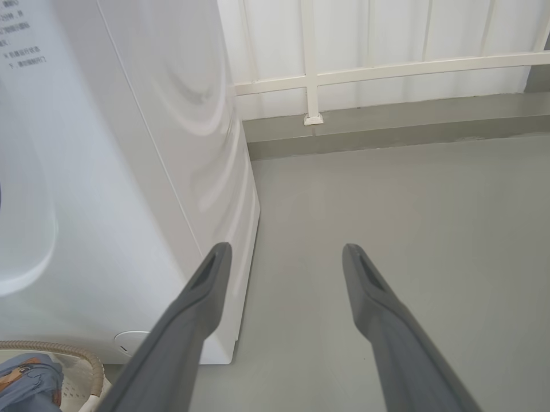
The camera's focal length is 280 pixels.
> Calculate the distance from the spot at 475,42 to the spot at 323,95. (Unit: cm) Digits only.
53.2
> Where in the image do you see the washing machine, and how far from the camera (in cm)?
113,143, 22.2 cm
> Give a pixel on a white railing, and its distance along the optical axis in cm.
427,63, 97.3 cm
